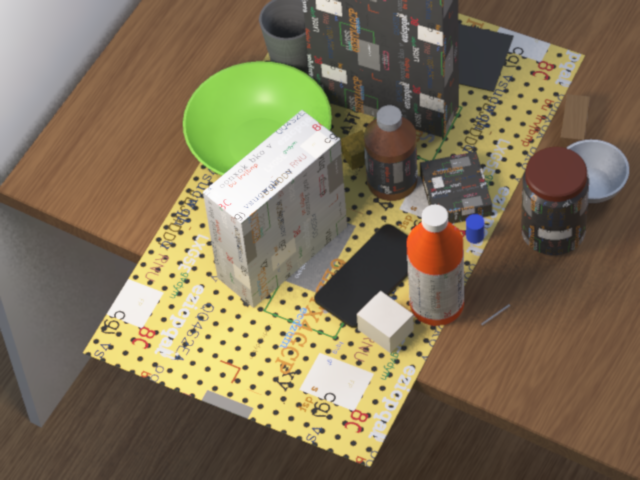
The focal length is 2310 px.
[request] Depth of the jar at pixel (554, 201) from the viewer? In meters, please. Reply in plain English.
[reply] In this image, the depth of the jar at pixel (554, 201) is roughly 2.77 metres.
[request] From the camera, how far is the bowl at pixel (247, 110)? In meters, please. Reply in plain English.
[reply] The photo places the bowl at pixel (247, 110) at a depth of 3.01 metres.
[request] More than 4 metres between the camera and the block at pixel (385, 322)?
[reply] No
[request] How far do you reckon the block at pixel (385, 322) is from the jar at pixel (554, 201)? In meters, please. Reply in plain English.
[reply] The estimated distance from the jar at pixel (554, 201) to the block at pixel (385, 322) is 0.25 metres.
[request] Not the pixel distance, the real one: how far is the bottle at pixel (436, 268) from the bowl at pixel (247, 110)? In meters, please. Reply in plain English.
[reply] The bowl at pixel (247, 110) lies at a distance from the bottle at pixel (436, 268) of about 0.43 metres.
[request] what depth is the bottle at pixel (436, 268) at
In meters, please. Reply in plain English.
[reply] The depth of the bottle at pixel (436, 268) is 2.71 metres.
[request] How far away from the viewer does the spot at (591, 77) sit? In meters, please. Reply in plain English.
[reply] The photo places the spot at (591, 77) at a depth of 3.02 metres.
